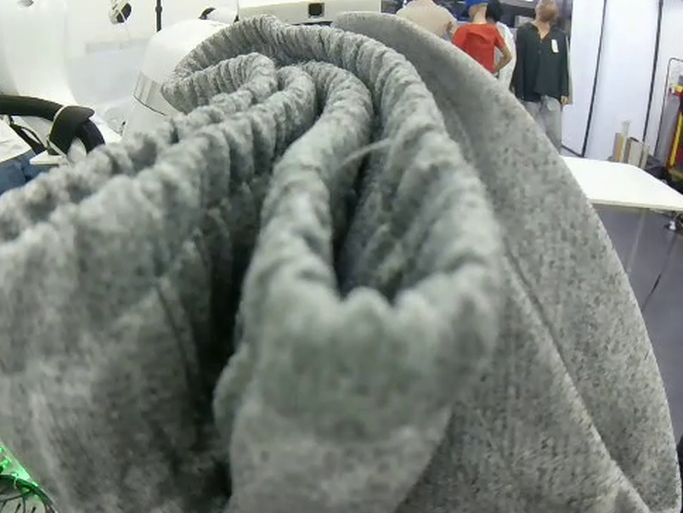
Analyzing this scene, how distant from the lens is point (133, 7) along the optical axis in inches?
87.25

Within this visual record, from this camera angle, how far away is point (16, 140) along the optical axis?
2.459m

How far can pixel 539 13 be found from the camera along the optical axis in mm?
3927

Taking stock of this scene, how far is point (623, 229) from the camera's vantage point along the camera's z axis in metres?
3.672

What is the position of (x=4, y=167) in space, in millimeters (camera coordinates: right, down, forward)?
(-1800, -483, 2305)

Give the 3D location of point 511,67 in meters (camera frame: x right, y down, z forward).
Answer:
(1.411, -1.558, 3.883)

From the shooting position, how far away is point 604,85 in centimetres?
500.3

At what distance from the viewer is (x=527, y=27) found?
3.907m

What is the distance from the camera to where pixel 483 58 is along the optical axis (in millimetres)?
3502

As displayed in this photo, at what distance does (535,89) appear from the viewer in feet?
13.145

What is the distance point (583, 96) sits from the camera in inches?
209.94

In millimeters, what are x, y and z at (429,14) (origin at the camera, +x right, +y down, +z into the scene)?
(700, -1882, 3664)
